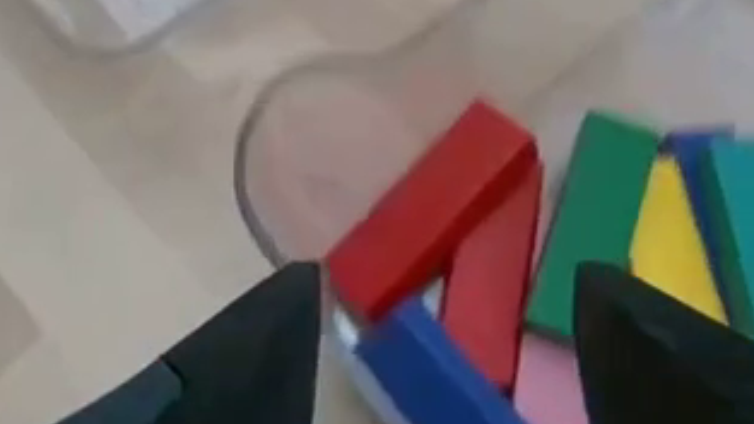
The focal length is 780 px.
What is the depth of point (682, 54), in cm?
30.4
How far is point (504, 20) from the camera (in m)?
0.309
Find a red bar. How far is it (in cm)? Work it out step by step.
Position in the image: (393, 251)
Opposite edges: (344, 303), (516, 124)
Apparent span = sqrt((516 - 344)**2 + (303 - 124)**2) = 248 px
Physical span ~ 7.7 cm
Distance = focal length * physical span / apparent span = 780 * 7.7 / 248 = 24.2 cm
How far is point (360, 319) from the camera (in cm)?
23.9
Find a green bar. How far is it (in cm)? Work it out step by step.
Position in the image: (613, 150)
Opposite edges: (552, 217), (629, 239)
Apparent span = sqrt((629 - 552)**2 + (239 - 217)**2) = 80 px
Physical span ~ 2.4 cm
Distance = focal length * physical span / apparent span = 780 * 2.4 / 80 = 23.4 cm
